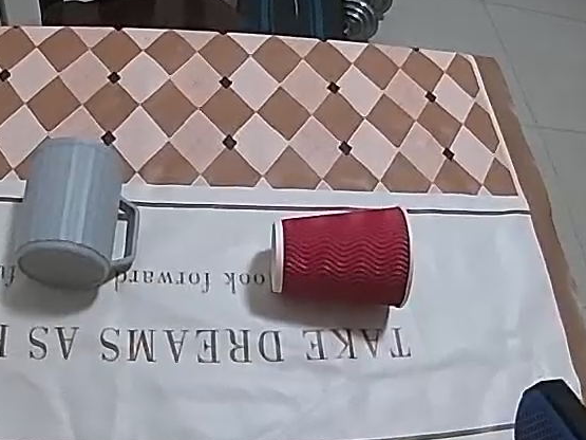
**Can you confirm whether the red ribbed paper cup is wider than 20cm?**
No

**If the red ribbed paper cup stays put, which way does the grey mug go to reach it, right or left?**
Right

